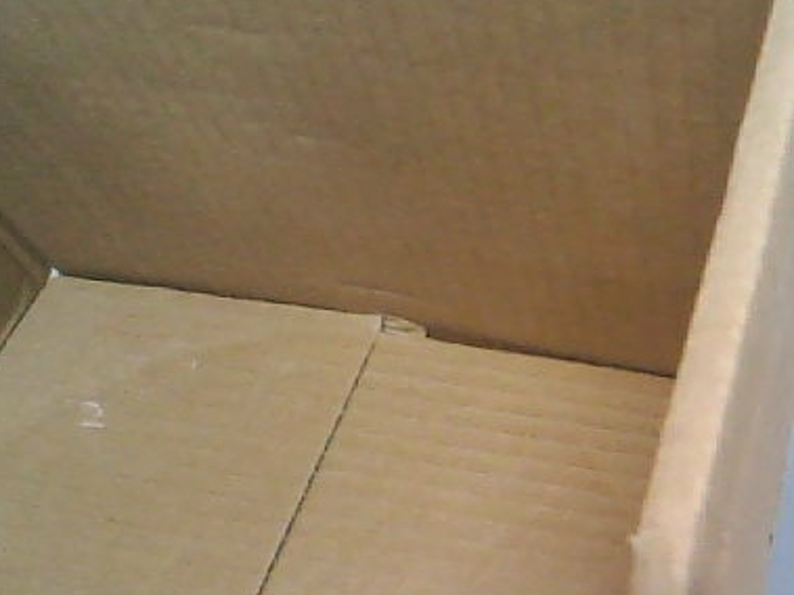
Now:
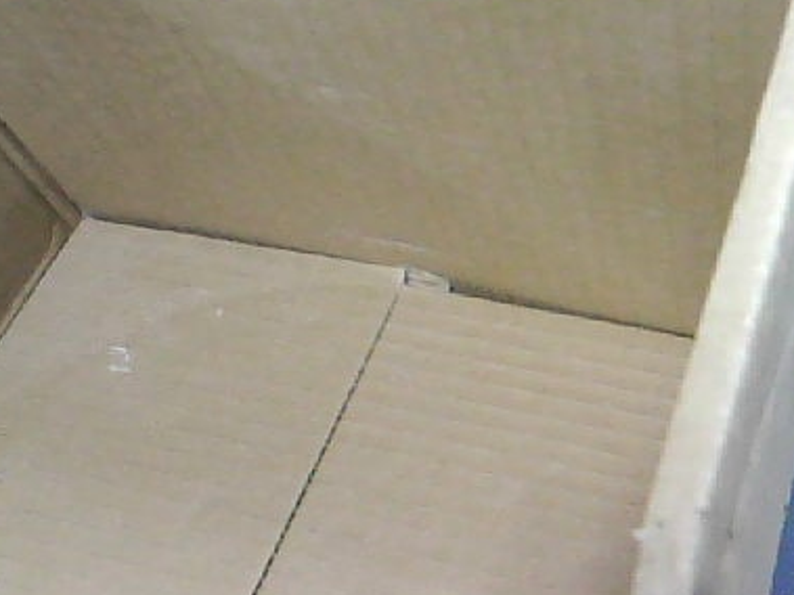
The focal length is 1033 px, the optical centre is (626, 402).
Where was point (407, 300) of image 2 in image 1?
[384, 347]
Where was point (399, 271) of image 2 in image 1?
[375, 319]
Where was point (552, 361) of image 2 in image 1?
[532, 404]
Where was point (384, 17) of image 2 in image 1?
[358, 66]
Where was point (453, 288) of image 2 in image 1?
[430, 334]
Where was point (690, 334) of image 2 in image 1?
[671, 374]
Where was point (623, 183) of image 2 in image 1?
[601, 226]
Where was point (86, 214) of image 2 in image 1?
[55, 270]
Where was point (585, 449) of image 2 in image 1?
[568, 493]
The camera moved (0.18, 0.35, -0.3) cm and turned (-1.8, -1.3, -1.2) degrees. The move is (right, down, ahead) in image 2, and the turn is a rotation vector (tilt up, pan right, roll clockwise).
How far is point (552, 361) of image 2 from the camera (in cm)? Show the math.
Same point in image 1: (532, 404)
Lens distortion: small
Without the rotation = (532, 404) rotated by (1.8, 1.3, 1.2) degrees = (556, 370)
Disparity in y = 370 - 361 = 9 px, too small to triangulate
Depth ≈ 34.5 cm
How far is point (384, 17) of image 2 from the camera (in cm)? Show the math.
Same point in image 1: (358, 66)
Lens distortion: small
Without the rotation = (358, 66) rotated by (1.8, 1.3, 1.2) degrees = (388, 26)
Disparity in y = 26 - 17 = 9 px, too small to triangulate
Depth ≈ 26.7 cm
